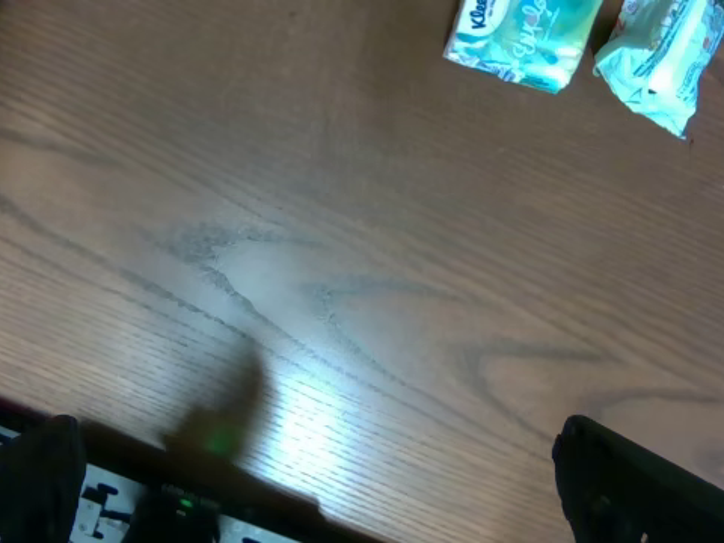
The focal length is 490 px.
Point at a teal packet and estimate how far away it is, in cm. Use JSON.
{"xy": [653, 58], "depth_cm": 25.8}
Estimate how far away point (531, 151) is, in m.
0.314
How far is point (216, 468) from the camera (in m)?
0.366
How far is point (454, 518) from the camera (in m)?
0.369
